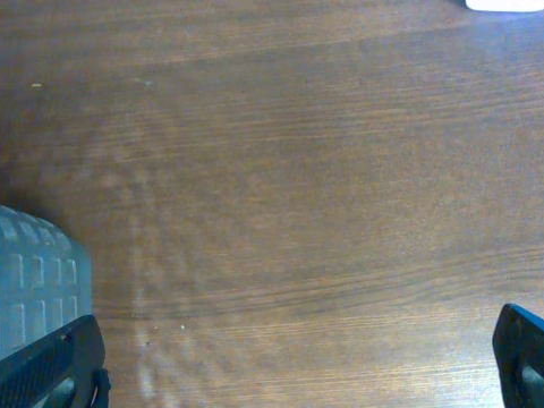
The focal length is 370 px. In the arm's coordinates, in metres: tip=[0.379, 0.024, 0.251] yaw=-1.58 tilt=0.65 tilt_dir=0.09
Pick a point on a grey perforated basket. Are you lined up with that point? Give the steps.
Grey perforated basket: at (8, 270)
Going straight down, the gripper lands at: (309, 292)
Error right in the image: about -0.195 m
Error up in the image: about 0.017 m
Image right, in the arm's axes = (cos(yaw), sin(yaw)) = (cos(-1.58), sin(-1.58)) = (-0.009, -1.000)
Image up, in the arm's axes = (-sin(yaw), cos(yaw)) = (1.000, -0.009)
Move = error right * image right + error up * image up = -0.195 * (-0.009, -1.000) + 0.017 * (1.000, -0.009) = (0.019, 0.195) m
Goal = tip + move = (0.379, 0.024) + (0.019, 0.195) = (0.398, 0.219) m
Length of the move = sqrt(0.019^2 + 0.195^2) = 0.196 m
Lined up (within 0.02 m)? 0.196 >= 0.02, so no
